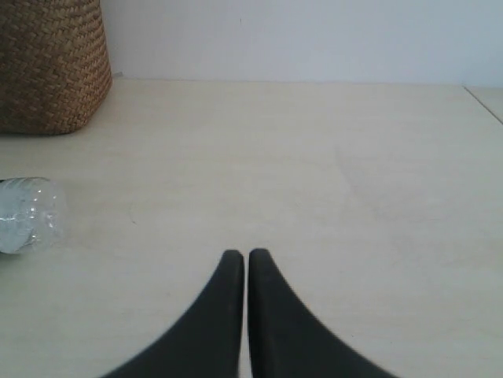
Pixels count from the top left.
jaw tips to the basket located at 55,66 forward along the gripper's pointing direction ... 37 centimeters
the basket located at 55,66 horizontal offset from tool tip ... 22 centimeters left
